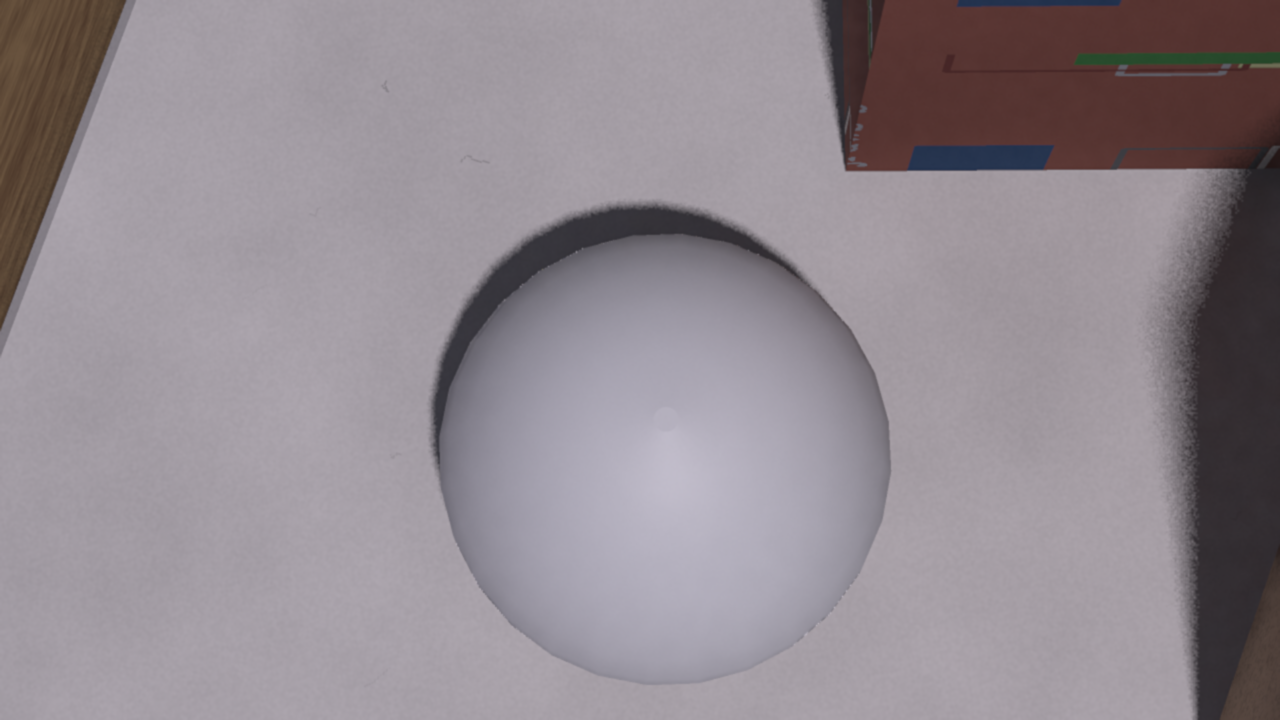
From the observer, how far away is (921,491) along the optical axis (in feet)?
1.766

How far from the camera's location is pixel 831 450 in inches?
18.96

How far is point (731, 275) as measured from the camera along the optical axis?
0.488m

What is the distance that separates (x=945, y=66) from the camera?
487 millimetres

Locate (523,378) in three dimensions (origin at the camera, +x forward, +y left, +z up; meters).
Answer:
(0.482, 0.016, -0.003)

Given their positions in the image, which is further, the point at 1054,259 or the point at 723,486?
the point at 1054,259

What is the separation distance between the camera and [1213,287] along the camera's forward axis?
54.4 centimetres

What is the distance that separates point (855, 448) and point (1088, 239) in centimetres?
7.9

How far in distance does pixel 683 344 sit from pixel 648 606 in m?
0.037

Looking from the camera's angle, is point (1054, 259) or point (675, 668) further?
point (1054, 259)

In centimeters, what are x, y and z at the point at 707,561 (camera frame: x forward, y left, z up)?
(47.6, -0.9, -2.8)

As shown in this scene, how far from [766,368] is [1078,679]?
89 mm

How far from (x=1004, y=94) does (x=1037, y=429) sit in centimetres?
6.3

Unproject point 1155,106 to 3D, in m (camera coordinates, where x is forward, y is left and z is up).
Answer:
(0.509, -0.077, 0.038)

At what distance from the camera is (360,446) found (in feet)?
1.771

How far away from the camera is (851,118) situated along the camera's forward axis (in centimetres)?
53.1

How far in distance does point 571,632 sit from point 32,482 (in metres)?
0.102

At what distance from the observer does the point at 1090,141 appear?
1.737 ft

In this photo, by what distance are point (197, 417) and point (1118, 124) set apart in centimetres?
15.1

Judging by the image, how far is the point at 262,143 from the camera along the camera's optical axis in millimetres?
549

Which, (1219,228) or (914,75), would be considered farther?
(1219,228)
